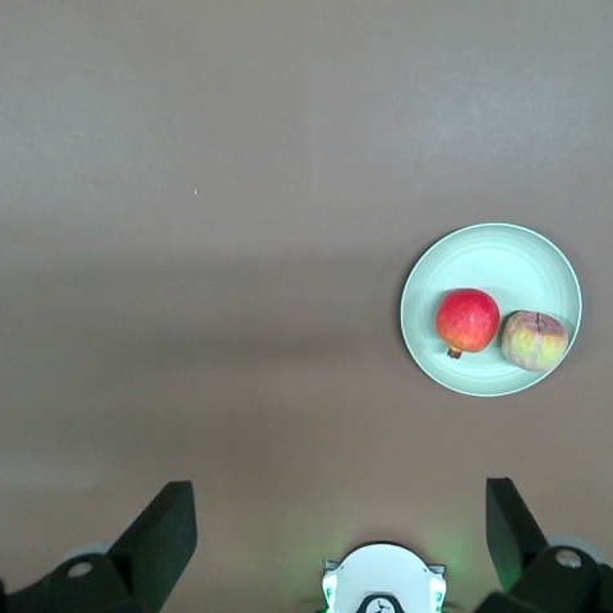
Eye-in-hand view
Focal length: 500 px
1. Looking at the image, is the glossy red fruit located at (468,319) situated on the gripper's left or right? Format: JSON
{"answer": "right"}
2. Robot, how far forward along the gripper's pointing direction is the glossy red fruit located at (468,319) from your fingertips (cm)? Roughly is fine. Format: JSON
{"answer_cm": 41}
